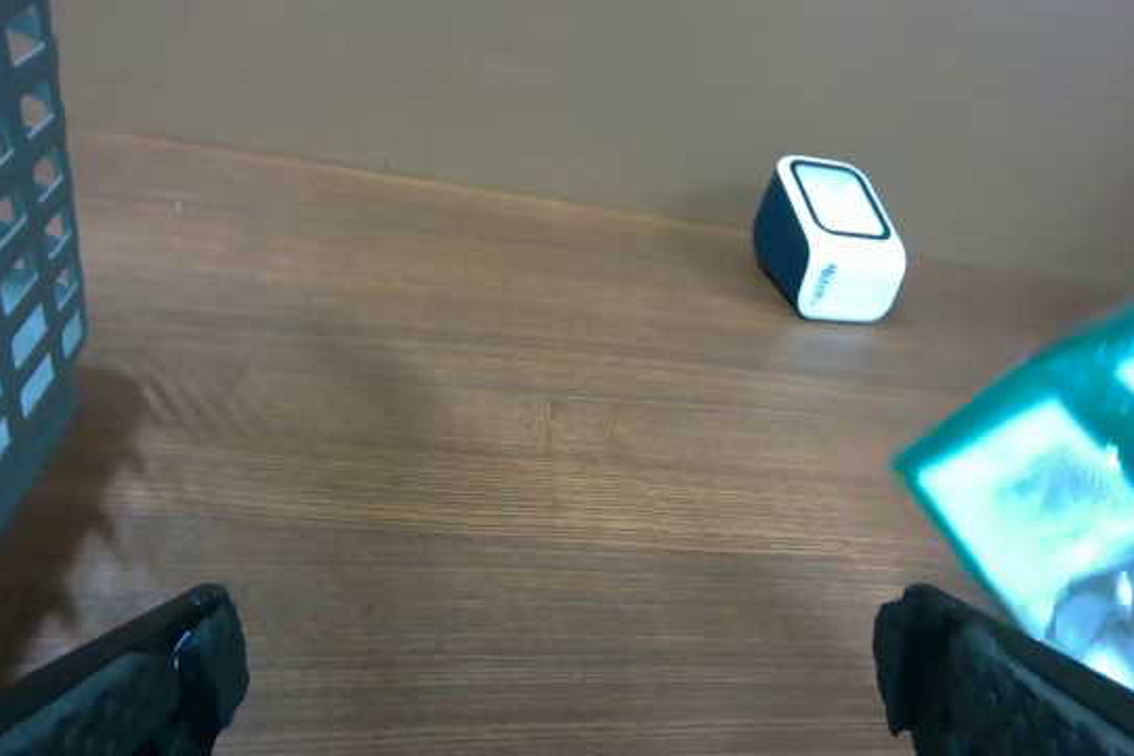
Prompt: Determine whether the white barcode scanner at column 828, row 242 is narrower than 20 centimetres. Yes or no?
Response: yes

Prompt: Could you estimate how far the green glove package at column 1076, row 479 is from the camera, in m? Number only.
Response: 0.226

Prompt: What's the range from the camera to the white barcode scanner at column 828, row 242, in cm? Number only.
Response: 50.4

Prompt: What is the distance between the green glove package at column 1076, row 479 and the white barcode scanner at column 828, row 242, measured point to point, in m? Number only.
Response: 0.310

